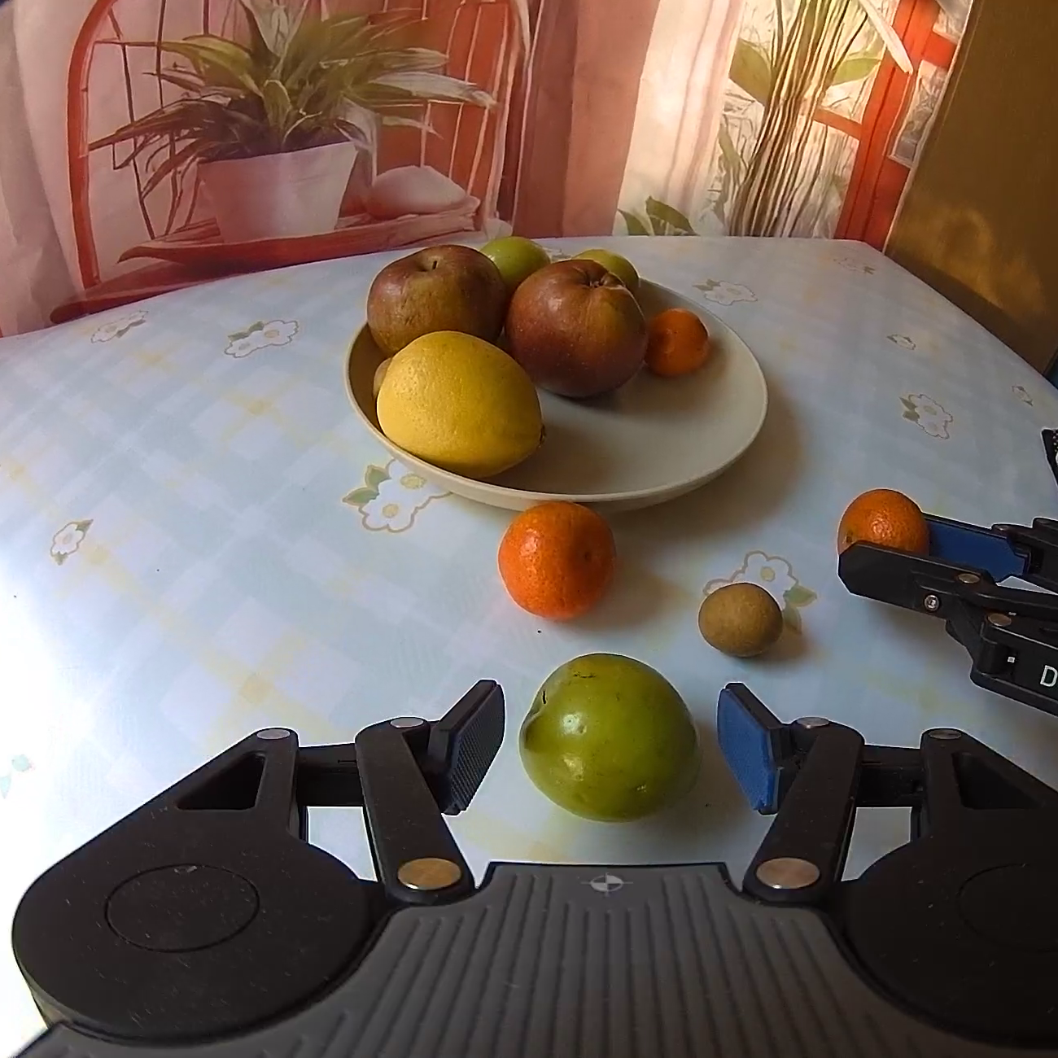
Plotting raw top-origin pixel (x, y) centers on a standard y-up chart, which point sits nearer the chart's bottom, the larger fruit near column 609, row 736 or the lemon near column 455, row 402?
The lemon
If the arm picks up objects in order from the left of the image to the right, which does it grab first, the lemon near column 455, row 402 or the small round fruit near column 740, row 618?
The lemon
Tap the small round fruit near column 740, row 618 on its side nearest the lemon near column 455, row 402. Does it scoot left or right as the camera sees it?
Right
